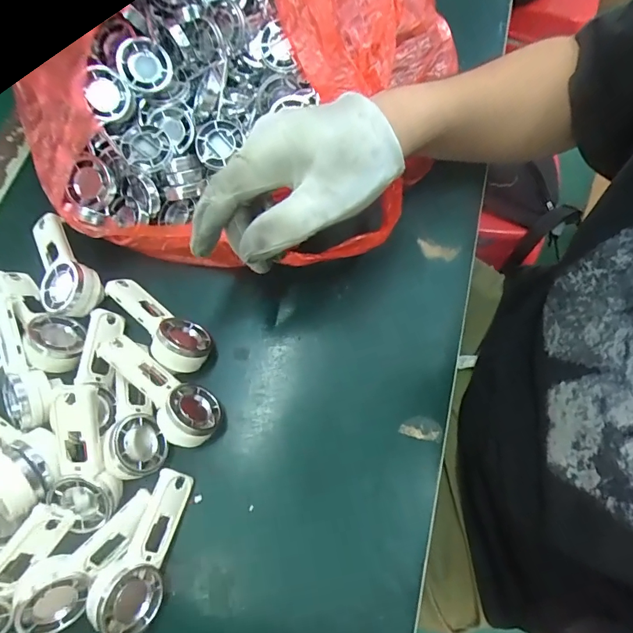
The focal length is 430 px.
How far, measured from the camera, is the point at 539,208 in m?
0.711

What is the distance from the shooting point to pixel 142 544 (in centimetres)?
26.3

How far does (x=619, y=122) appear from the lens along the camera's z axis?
0.329 m

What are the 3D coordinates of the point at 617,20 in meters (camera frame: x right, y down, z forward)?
(0.226, -0.222, 0.323)

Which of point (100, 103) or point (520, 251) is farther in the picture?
point (520, 251)

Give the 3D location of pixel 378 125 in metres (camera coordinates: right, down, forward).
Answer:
(0.036, -0.111, 0.251)

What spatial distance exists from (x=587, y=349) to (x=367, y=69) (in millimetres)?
287

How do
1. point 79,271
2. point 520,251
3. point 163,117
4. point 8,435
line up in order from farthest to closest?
1. point 520,251
2. point 163,117
3. point 79,271
4. point 8,435

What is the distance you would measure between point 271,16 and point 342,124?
17.3cm

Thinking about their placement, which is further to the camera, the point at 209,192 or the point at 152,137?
the point at 152,137

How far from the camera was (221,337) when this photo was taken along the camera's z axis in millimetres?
333

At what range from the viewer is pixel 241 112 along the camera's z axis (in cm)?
33.7

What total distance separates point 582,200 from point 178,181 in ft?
3.079

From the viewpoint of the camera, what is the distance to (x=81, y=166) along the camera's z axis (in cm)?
31.7

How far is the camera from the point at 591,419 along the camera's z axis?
12.89 inches

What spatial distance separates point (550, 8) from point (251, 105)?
3.066ft

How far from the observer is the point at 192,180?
344mm

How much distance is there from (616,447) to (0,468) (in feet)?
1.290

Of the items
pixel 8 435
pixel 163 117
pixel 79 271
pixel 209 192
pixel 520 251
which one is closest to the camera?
pixel 209 192

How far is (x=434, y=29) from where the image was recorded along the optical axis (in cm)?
36.9

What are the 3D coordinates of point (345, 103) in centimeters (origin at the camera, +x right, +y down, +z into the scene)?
(1.7, -12.8, 25.8)

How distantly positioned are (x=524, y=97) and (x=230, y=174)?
244mm

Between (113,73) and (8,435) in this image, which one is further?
(113,73)
